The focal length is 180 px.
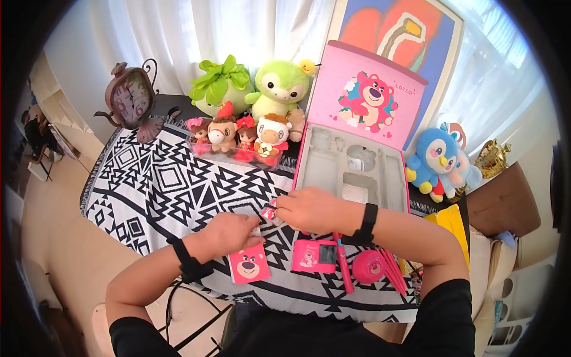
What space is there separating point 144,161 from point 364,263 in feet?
2.240

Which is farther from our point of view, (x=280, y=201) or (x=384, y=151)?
(x=384, y=151)

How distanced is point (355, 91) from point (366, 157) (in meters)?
0.195

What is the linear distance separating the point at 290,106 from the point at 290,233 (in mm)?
355

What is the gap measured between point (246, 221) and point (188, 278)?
6.73 inches

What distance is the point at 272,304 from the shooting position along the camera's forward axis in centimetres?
34.2

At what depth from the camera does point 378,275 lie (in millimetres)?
338

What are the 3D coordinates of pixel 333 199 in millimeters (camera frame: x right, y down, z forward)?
(81, 23, 301)

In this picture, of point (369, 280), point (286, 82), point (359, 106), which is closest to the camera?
point (369, 280)

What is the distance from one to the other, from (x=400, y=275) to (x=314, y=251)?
0.276m

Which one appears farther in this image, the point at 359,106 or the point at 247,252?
the point at 359,106

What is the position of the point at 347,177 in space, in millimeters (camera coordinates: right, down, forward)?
(164, -24, 468)

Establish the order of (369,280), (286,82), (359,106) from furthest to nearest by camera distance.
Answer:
(359,106), (286,82), (369,280)

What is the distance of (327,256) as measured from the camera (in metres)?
0.370

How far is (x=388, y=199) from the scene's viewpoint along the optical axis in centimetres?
41.6

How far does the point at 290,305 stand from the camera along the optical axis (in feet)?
1.130

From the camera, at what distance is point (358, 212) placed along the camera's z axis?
0.286 meters

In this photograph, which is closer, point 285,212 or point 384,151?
point 285,212

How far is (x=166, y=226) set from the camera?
1.249ft

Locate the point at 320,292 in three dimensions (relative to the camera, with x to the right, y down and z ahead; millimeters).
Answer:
(80, 243, 365)

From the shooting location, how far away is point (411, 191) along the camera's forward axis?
502 mm

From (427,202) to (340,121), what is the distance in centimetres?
41.8

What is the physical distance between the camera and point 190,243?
284 mm
